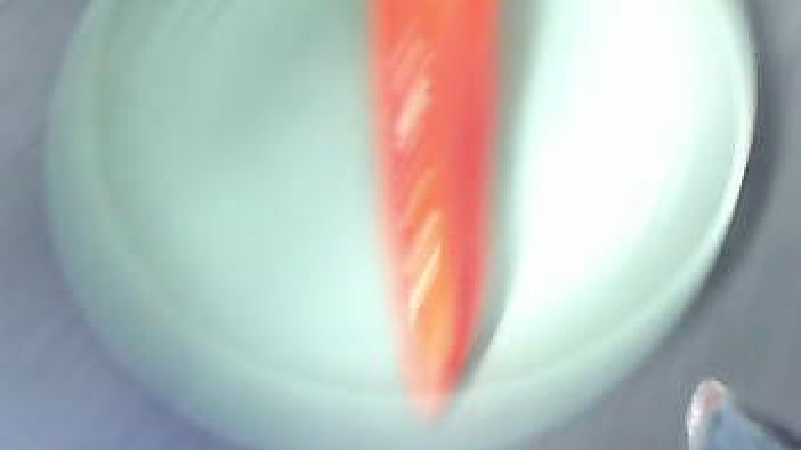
[request] Align with the plate near (195, 243): left or right? Reply in plain English.
[reply] I'm going with left.
[request] Robot, how far forward along the gripper's pointing direction is the plate near (195, 243) from your fingertips? Roughly is fine. Reply in plain English.
[reply] Looks like 7 inches.
